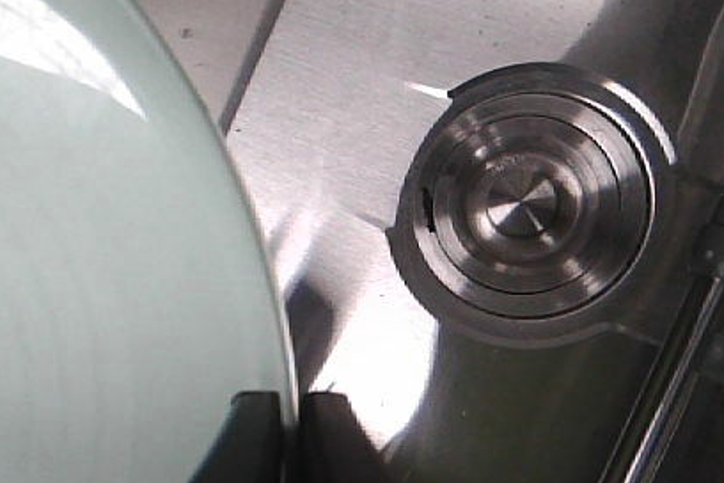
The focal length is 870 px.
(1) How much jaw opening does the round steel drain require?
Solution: 4.4 inches.
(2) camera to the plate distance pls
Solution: 6.2 inches.
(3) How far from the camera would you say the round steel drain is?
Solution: 15.9 inches.
